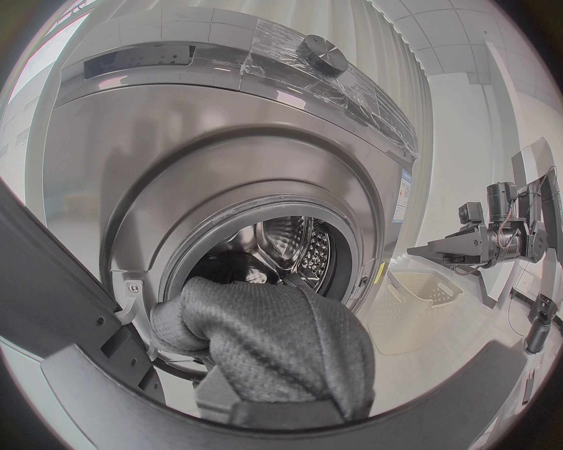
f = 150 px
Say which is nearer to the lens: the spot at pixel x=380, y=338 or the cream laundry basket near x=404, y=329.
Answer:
The cream laundry basket near x=404, y=329
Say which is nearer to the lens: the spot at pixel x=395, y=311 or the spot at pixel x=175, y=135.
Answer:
The spot at pixel x=175, y=135
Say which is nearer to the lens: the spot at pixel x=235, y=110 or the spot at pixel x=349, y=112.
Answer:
The spot at pixel x=235, y=110
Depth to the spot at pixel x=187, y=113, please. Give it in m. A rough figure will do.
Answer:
0.09 m
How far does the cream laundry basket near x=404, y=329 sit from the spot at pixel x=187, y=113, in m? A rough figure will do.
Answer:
0.82 m
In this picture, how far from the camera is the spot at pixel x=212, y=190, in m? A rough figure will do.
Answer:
0.13 m
